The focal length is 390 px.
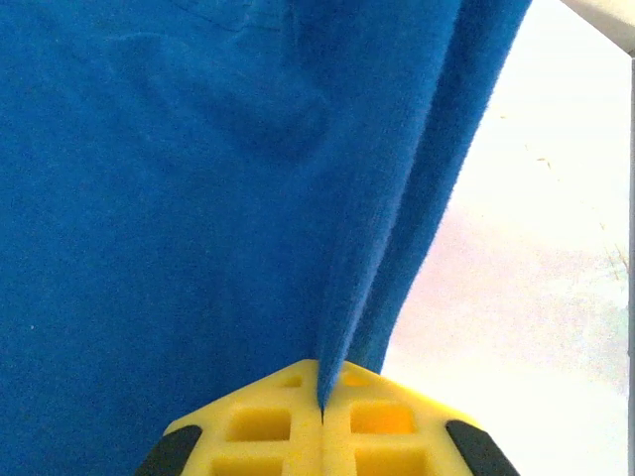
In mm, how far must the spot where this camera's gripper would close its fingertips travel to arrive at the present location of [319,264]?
56

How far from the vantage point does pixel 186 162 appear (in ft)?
0.49

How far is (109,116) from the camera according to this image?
147mm

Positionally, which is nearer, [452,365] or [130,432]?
[130,432]

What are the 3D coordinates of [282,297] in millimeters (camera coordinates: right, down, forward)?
(-13, 21, 140)

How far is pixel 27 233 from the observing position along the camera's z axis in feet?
0.41

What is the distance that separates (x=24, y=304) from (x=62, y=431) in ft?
0.13

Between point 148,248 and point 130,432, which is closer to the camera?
point 130,432

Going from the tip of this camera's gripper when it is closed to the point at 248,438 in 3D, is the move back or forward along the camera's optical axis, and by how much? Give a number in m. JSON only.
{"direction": "back", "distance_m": 0.023}

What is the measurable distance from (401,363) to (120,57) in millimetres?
169

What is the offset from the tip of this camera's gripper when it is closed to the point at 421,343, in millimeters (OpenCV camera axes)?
(42, 10, 72)

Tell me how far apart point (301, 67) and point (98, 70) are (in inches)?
3.35

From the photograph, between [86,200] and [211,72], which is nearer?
[86,200]

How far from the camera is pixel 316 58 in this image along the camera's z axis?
0.598ft

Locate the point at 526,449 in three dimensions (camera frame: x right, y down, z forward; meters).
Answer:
(0.089, 0.091, 0.166)

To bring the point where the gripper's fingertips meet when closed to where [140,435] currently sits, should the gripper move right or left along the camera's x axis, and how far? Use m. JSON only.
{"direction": "left", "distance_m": 0.054}

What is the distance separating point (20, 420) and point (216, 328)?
58 millimetres

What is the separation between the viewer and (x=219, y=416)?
0.220 ft

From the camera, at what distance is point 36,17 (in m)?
0.15

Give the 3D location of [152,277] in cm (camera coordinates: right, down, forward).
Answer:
(-5.6, 1.4, 13.2)

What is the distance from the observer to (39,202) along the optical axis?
0.13 m

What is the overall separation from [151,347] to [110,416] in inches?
0.86

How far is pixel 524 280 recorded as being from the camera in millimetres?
201

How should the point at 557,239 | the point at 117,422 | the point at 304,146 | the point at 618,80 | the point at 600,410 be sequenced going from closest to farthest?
the point at 117,422 < the point at 304,146 < the point at 600,410 < the point at 557,239 < the point at 618,80

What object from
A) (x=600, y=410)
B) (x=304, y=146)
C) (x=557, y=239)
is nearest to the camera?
(x=304, y=146)

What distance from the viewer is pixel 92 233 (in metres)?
0.13
